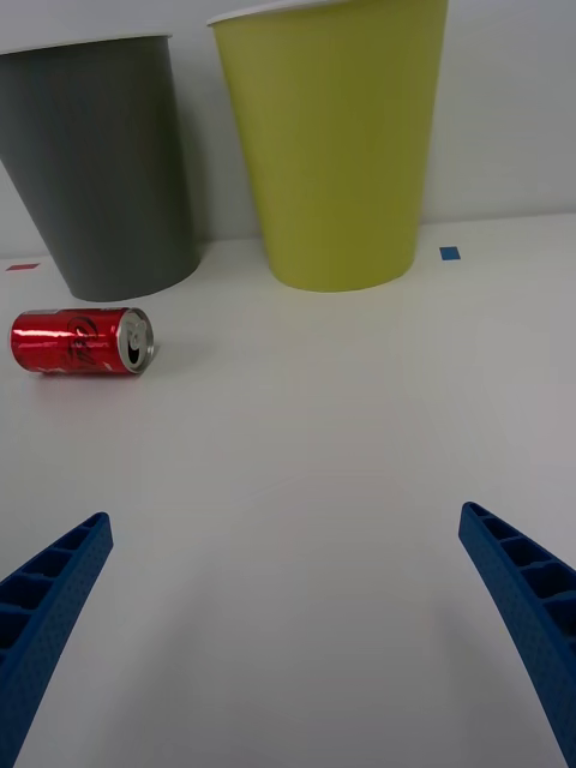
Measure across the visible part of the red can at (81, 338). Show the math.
Actual size ≈ 5.1 cm
Edge pixels: (81, 309), (81, 372)
Apparent size = 372 − 309 = 63 px
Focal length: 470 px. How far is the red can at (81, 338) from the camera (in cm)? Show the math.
Depth = focal length × actual size / apparent size = 470 × 5.1 / 63 = 38.0 cm
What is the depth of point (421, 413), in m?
0.31
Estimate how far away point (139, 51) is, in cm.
40.5
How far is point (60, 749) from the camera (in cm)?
17.7
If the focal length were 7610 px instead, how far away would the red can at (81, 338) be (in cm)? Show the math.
Depth = focal length × actual size / apparent size = 7610 × 5.1 / 63 = 616.0 cm
